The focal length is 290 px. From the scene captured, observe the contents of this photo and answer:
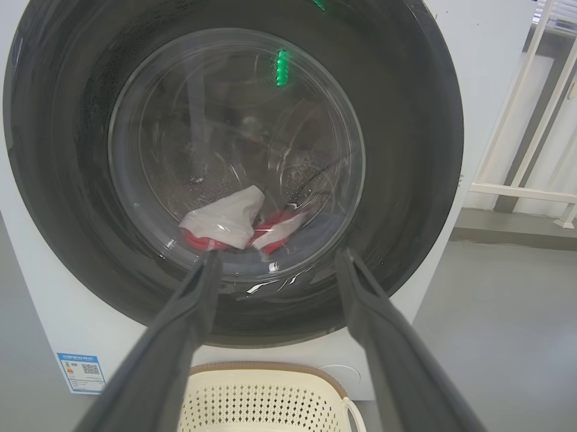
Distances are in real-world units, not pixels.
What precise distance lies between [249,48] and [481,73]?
0.255m

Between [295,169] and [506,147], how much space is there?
1.438 meters

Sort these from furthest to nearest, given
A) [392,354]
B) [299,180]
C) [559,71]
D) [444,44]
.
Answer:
[559,71]
[299,180]
[444,44]
[392,354]

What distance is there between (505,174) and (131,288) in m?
1.714

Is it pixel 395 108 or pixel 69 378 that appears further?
pixel 69 378

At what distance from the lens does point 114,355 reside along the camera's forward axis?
465 mm

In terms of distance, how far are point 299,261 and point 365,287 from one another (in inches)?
13.67

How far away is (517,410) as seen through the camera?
2.011ft

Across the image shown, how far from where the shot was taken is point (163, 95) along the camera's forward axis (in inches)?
13.67

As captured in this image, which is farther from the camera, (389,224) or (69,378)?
(69,378)

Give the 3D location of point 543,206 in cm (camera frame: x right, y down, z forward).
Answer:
(130.8, -4.8, 149.5)

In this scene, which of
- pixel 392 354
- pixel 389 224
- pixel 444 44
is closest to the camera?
pixel 392 354

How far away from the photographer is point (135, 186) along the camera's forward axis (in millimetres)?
381

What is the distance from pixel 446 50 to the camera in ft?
0.869

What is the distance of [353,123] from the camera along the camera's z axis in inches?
13.42

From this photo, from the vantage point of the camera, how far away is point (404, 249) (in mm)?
357

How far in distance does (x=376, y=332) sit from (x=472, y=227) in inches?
60.36

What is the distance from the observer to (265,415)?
518 millimetres

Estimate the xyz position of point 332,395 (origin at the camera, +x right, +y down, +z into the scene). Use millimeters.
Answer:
(74, 298, 469)

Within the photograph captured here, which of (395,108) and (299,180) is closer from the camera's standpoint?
(395,108)

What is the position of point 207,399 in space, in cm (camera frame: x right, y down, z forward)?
(-14.2, 32.4, 48.9)

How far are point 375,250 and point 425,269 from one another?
0.123 metres

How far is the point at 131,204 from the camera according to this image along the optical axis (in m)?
0.374
